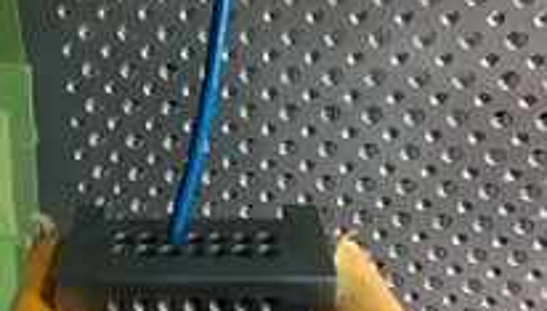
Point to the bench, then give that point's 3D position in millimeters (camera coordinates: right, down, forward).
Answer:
[545,86], at (126, -32, 391)

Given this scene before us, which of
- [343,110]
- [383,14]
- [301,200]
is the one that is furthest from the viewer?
[301,200]

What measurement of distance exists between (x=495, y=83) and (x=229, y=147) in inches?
5.14

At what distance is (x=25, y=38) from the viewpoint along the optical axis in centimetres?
38.7

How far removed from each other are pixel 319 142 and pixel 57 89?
13.7 centimetres

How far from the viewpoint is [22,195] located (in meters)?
0.432

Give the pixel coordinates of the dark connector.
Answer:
[195,264]

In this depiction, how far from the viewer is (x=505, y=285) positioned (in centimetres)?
44.8

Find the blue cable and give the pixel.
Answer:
(219,19)

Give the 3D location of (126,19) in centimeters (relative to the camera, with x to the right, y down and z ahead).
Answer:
(-7.1, -6.5, 38.1)

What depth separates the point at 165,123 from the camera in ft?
1.335

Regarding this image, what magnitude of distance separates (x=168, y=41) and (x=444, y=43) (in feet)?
0.424

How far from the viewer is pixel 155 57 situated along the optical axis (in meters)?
0.389

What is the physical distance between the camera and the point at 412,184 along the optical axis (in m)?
0.421

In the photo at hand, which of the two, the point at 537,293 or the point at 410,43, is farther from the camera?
the point at 537,293

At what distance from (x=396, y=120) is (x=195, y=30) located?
108mm

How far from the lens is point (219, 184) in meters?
0.423

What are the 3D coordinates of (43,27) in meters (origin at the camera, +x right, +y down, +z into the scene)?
(-0.113, -0.063, 0.384)

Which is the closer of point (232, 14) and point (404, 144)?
point (232, 14)

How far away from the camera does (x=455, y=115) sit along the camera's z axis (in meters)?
0.403
